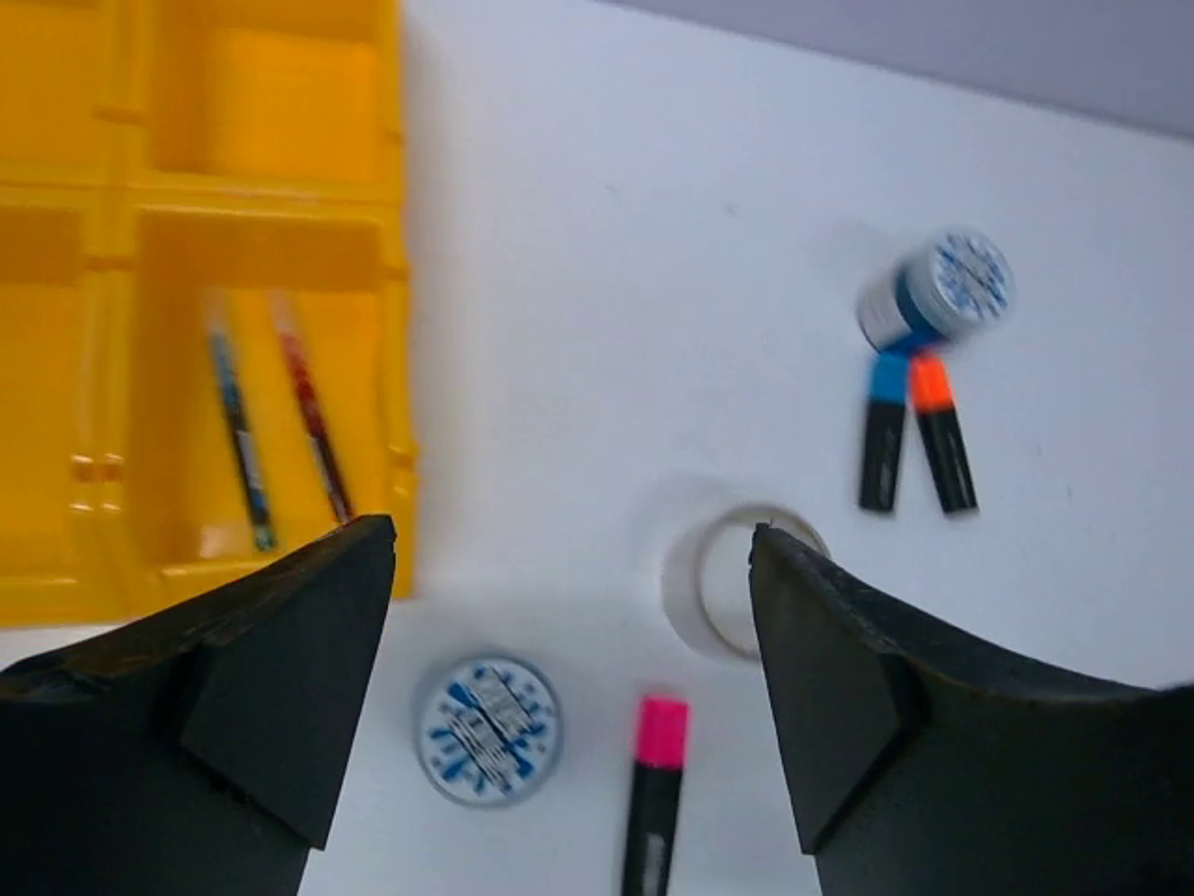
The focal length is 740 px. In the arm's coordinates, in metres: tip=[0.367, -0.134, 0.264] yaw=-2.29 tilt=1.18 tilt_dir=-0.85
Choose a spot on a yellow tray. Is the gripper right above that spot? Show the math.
Yellow tray: at (193, 144)
Where the gripper would land: (441, 613)
Gap right in the image ≈ -0.149 m
Gap up in the image ≈ 0.237 m
Image right, in the arm's axes = (cos(yaw), sin(yaw)) = (cos(-2.29), sin(-2.29)) = (-0.659, -0.752)
Image up, in the arm's axes = (-sin(yaw), cos(yaw)) = (0.752, -0.659)
Move = gap right · image right + gap up · image up = -0.149 · (-0.659, -0.752) + 0.237 · (0.752, -0.659) = (0.276, -0.044) m
Target = tip + move = (0.367, -0.134) + (0.276, -0.044) = (0.643, -0.178) m
Length of the move = √(0.276² + (-0.044)²) = 0.279 m
Lined up (within 0.02 m)? 0.279 ≥ 0.02, so no
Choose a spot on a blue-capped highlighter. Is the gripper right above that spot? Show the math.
Blue-capped highlighter: at (888, 378)
Where the gripper would land: (441, 613)
Gap right in the image ≈ 0.274 m
Gap up in the image ≈ 0.158 m
Image right, in the arm's axes = (cos(yaw), sin(yaw)) = (cos(-2.29), sin(-2.29)) = (-0.659, -0.752)
Image up, in the arm's axes = (-sin(yaw), cos(yaw)) = (0.752, -0.659)
Move = gap right · image right + gap up · image up = 0.274 · (-0.659, -0.752) + 0.158 · (0.752, -0.659) = (-0.062, -0.310) m
Target = tip + move = (0.367, -0.134) + (-0.062, -0.310) = (0.305, -0.444) m
Length of the move = √((-0.062)² + (-0.310)²) = 0.316 m
Lined up (within 0.02 m)? 0.316 ≥ 0.02, so no
